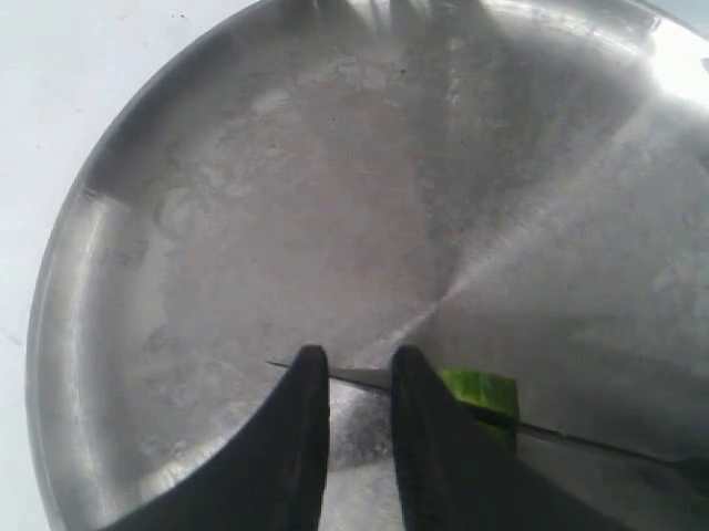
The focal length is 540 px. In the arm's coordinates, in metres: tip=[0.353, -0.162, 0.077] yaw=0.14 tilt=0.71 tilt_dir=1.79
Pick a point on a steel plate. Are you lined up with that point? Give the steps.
Steel plate: at (466, 179)
Spot straight below the gripper: (370, 401)
Error right in the picture ≈ 0.036 m
Error up in the picture ≈ 0.078 m
Picture right, in the arm's axes = (cos(yaw), sin(yaw)) = (cos(0.14), sin(0.14)) = (0.990, 0.140)
Picture up, in the arm's axes = (-sin(yaw), cos(yaw)) = (-0.140, 0.990)
Move = error right × picture right + error up × picture up = 0.036 × (0.990, 0.140) + 0.078 × (-0.140, 0.990) = (0.025, 0.082) m
Goal = tip + move = (0.353, -0.162) + (0.025, 0.082) = (0.378, -0.080) m
Length of the move = √(0.025² + 0.082²) = 0.086 m
Lined up (within 0.02 m)? 0.086 ≥ 0.02, so no
